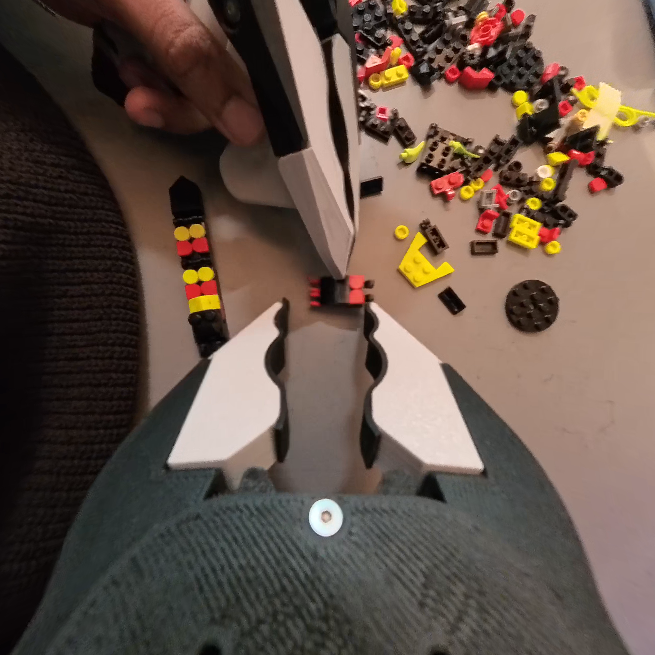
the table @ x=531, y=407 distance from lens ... 17cm
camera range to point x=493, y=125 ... 18cm
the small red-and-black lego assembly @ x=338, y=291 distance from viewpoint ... 15cm
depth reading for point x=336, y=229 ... 12cm
